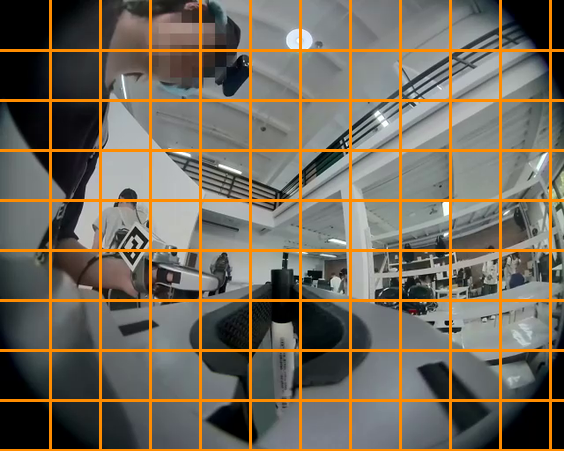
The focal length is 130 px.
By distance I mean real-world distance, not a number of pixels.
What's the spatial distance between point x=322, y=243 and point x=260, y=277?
about 2.57 m
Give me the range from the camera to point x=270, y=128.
about 3.78 m
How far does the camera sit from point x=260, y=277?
about 4.08 m
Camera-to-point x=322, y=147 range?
about 3.49 m
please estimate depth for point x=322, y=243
about 4.91 m
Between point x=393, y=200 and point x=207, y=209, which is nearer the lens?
point x=393, y=200
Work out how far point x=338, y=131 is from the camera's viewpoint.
about 2.96 m
